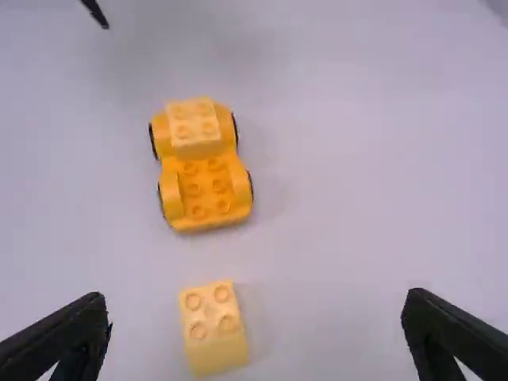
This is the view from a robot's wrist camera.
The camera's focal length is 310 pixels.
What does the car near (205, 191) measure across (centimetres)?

Approximately 5.2cm.

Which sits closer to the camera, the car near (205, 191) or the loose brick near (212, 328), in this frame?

The loose brick, I think.

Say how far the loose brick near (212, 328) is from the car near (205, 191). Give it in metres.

roughly 0.081m

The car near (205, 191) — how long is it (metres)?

My estimate is 0.088m.

